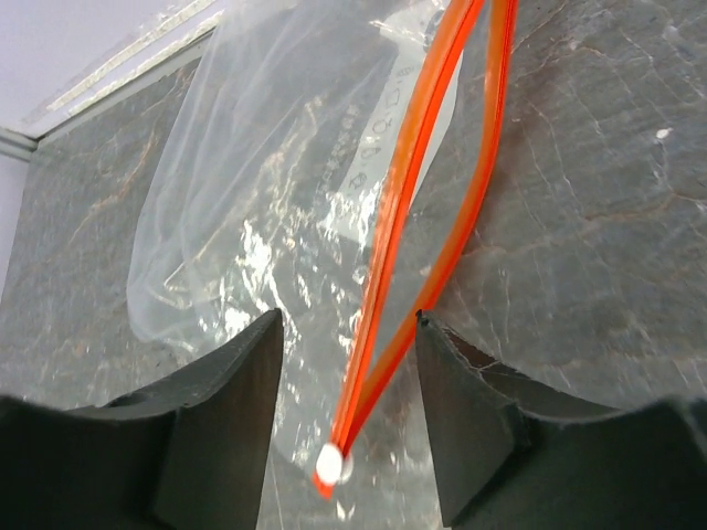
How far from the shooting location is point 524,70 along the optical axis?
0.202 metres

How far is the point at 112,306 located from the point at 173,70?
22.8cm

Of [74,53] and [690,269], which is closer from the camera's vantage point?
[690,269]

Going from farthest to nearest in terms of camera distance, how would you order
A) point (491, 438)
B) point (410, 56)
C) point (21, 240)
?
1. point (21, 240)
2. point (410, 56)
3. point (491, 438)

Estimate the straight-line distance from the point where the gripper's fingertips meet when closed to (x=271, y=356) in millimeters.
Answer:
36

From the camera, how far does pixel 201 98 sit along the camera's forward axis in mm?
366

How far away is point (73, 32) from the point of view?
0.434 meters

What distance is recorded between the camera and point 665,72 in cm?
16.8

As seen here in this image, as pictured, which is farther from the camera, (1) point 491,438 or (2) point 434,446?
(2) point 434,446

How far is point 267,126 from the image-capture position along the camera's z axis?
306 mm

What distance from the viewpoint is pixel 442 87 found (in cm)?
15.6

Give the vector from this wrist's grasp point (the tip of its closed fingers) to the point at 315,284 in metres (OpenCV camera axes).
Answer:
(-0.020, -0.006, 0.103)

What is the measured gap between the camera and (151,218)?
0.376 meters

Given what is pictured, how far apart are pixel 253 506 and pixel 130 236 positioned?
1.155 ft

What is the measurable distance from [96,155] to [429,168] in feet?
1.370

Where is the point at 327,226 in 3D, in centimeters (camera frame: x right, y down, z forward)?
(-1.5, -2.3, 25.5)

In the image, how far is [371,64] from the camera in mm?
259

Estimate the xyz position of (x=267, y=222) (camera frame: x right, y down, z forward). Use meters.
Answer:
(-0.057, -0.029, 0.286)

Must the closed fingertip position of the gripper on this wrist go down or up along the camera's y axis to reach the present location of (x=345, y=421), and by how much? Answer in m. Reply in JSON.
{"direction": "down", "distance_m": 0.049}

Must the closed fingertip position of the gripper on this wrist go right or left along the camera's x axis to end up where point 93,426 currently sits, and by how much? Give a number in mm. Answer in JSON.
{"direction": "left", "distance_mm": 25}

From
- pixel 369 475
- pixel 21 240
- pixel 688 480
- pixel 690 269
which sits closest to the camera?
pixel 688 480

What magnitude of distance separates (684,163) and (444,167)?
98mm

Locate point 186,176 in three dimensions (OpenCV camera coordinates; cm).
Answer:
(-13.9, -7.5, 35.6)

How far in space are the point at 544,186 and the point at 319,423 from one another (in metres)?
0.163

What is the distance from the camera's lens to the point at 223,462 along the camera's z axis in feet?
0.255

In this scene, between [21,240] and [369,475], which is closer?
[369,475]

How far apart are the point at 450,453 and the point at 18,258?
0.657 meters
